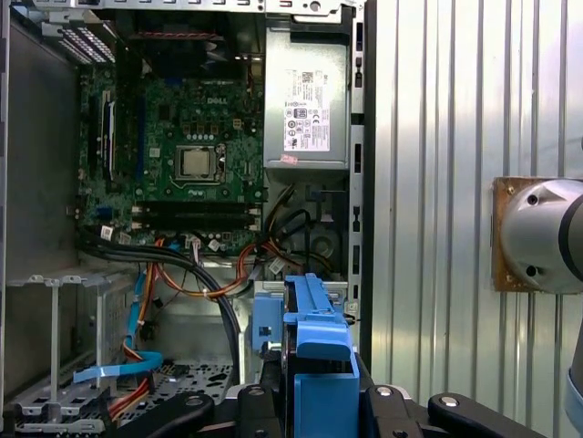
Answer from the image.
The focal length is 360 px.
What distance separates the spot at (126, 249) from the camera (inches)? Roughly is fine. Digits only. 16
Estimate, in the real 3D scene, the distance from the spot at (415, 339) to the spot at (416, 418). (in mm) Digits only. 428
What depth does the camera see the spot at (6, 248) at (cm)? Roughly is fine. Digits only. 35
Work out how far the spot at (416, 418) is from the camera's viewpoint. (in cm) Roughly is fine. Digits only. 10
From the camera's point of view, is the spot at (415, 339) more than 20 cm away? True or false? true
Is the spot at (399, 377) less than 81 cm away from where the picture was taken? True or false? true
